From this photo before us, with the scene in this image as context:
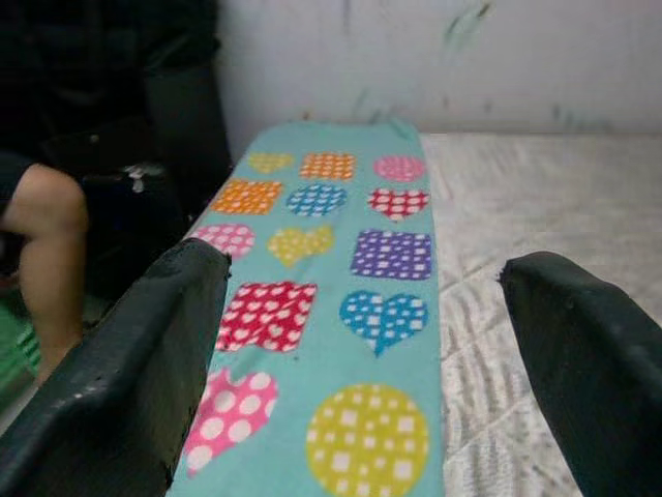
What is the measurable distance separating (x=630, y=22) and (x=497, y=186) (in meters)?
0.546

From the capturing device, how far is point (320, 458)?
0.433 metres

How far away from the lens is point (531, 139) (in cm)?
111.3

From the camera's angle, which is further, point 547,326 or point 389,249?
point 389,249

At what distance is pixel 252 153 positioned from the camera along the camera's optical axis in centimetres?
107.5

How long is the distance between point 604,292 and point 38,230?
0.965m

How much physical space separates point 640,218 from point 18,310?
4.284 ft

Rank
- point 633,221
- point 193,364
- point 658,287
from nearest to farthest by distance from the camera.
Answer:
point 193,364 < point 658,287 < point 633,221

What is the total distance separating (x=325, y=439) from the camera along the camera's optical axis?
1.477ft

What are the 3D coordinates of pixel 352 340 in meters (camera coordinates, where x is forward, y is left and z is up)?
(0.564, -0.030, -0.129)

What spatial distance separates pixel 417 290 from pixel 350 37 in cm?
79.1

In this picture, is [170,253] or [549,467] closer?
[170,253]

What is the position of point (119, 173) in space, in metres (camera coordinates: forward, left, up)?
(1.030, 0.517, 0.175)

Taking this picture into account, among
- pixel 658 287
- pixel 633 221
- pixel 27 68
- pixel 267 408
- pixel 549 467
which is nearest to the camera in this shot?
pixel 549 467

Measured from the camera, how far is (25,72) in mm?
901

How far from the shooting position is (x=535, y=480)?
1.333 feet

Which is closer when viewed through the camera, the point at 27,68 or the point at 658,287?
the point at 658,287

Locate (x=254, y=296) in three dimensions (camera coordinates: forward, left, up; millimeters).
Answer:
(645, 115, -80)

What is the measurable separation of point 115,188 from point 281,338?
724 mm

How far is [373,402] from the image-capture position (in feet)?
1.588

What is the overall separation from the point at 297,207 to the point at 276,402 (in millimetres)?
448

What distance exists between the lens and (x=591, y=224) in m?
0.772

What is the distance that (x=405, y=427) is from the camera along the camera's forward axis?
17.98 inches
